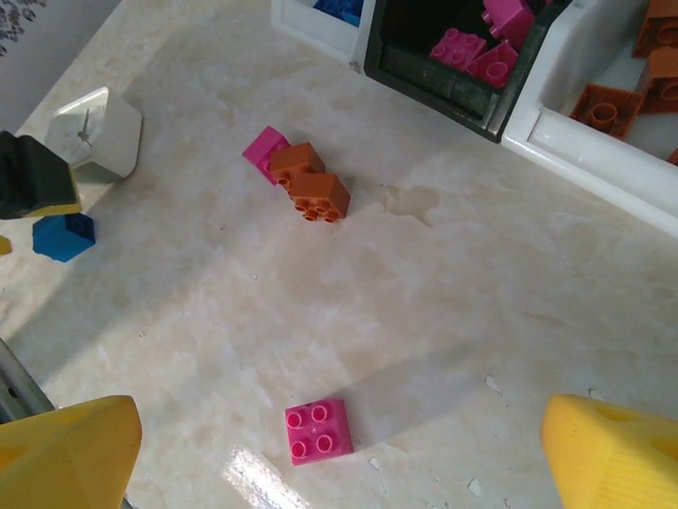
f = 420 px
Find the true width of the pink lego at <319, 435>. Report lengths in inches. Just about 1.4 inches.
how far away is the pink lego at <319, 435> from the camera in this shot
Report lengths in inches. Depth: 9.3 inches.
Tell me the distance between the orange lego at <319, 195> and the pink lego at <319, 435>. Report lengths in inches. It comes to 5.9 inches.
